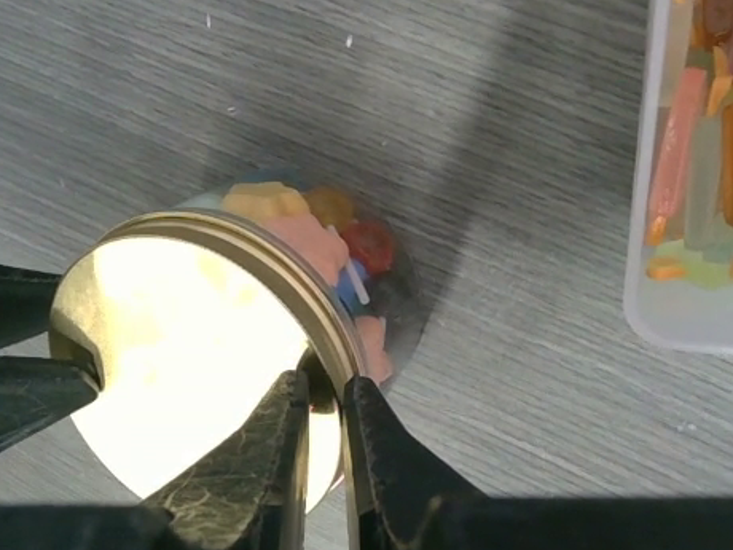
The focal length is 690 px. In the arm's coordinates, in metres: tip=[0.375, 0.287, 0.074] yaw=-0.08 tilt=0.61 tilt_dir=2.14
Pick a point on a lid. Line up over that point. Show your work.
Lid: at (195, 308)
Spot straight below the gripper: (369, 338)
Gap right in the image ≈ -0.031 m
Gap up in the image ≈ 0.015 m
Image right, in the arm's axes = (cos(yaw), sin(yaw)) = (cos(-0.08), sin(-0.08)) = (0.997, -0.080)
Image up, in the arm's axes = (-sin(yaw), cos(yaw)) = (0.080, 0.997)
Move = gap right · image right + gap up · image up = -0.031 · (0.997, -0.080) + 0.015 · (0.080, 0.997) = (-0.030, 0.017) m
New position = tip + move = (0.375, 0.287) + (-0.030, 0.017) = (0.345, 0.304) m
Distance to move = √((-0.030)² + 0.017²) = 0.034 m
Lined up before the move (within 0.02 m)? 0.034 ≥ 0.02, so no
